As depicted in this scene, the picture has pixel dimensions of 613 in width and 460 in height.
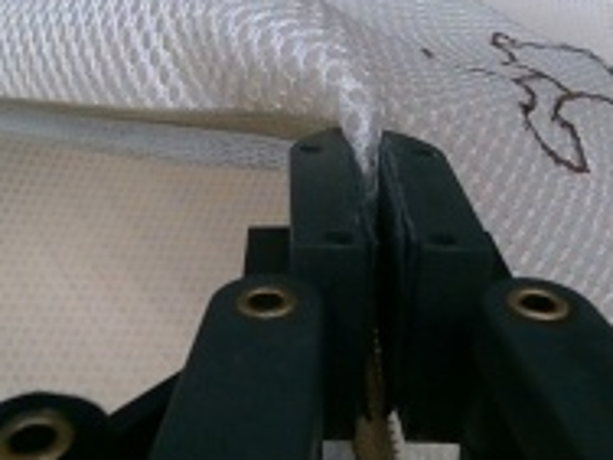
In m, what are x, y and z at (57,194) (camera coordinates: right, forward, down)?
(-0.086, 0.242, -0.012)

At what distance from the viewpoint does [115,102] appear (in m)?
0.151

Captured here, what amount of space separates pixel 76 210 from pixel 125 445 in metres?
0.192

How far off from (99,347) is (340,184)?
160mm

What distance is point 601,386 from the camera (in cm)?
6.3

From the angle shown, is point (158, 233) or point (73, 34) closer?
point (73, 34)

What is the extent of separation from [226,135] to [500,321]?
9.8cm

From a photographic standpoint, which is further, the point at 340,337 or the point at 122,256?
the point at 122,256

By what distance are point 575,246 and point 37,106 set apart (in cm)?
13.2

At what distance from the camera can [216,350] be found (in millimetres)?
68

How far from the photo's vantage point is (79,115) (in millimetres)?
159

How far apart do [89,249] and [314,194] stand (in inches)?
6.65

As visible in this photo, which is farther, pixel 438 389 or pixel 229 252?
pixel 229 252

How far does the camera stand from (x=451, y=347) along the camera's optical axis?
0.083 m

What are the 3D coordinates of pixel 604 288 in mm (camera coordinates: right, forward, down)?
(71, 172, 14)

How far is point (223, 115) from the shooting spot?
14.7 cm

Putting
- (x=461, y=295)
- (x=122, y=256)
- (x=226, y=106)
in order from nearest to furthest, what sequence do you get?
(x=461, y=295), (x=226, y=106), (x=122, y=256)

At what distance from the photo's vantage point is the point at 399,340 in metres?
0.085

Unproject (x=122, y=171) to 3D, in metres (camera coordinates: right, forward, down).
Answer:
(-0.067, 0.254, -0.021)

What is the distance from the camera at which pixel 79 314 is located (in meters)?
0.235

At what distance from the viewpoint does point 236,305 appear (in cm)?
7.4

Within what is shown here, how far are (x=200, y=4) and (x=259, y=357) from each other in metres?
0.097

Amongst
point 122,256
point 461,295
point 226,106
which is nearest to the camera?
point 461,295
